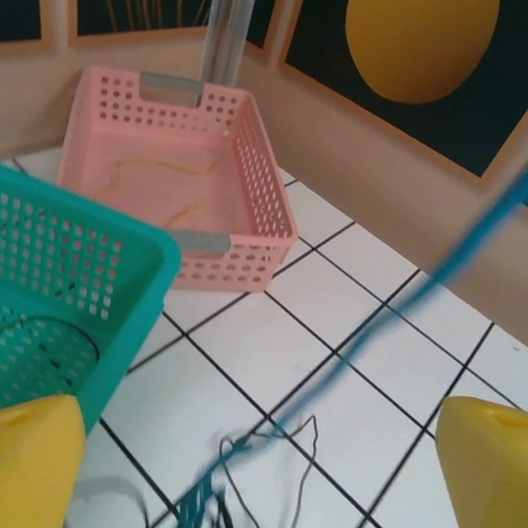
> To get my fingers lined up with the teal basket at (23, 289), which way and how far do I move sideways?
a) right: 19 centimeters
b) left: 19 centimeters
b) left: 19 centimeters
> With 50 centimeters more along my pointing direction, would I still be short of the teal basket?
a) No
b) Yes
a) No
